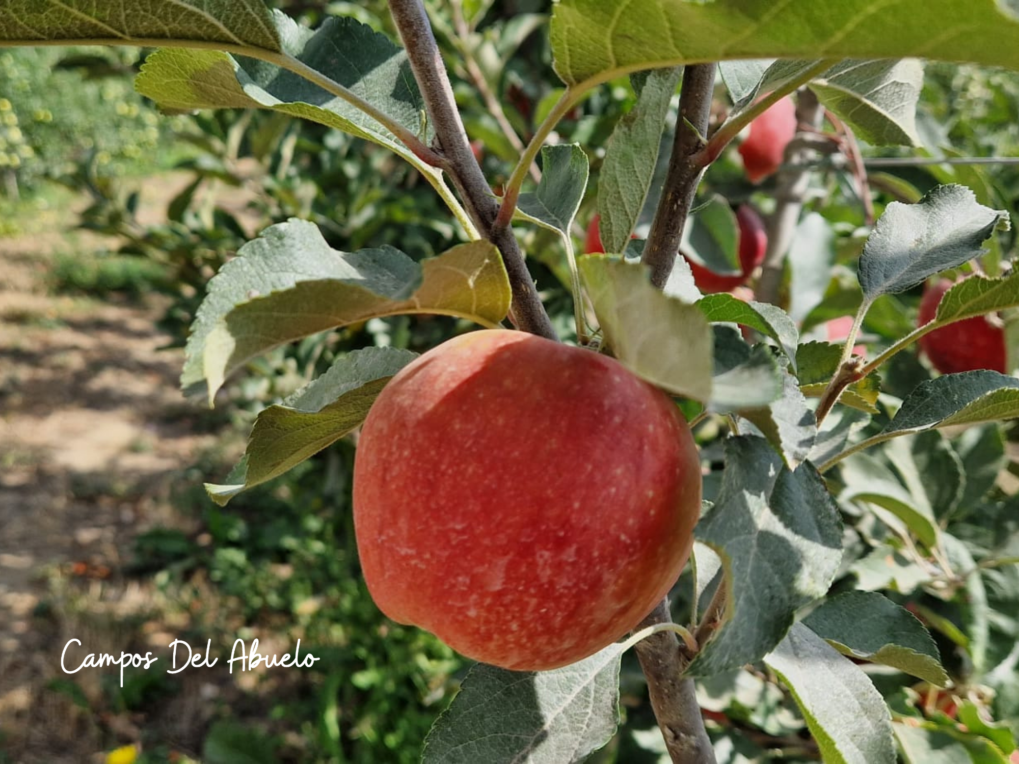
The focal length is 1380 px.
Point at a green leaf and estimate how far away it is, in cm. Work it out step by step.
Location: (327, 295)
Edges: (195, 317), (501, 265)
Size in the image = √((501 - 195)² + (317 - 265)²) = 310 px
True size ≈ 7.0 cm
Distance = focal length × true size / size in the image = 1380 × 7.0 / 310 = 31.2 cm
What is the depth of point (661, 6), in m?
0.279
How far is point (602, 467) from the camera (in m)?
0.315
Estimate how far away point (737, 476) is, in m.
0.319
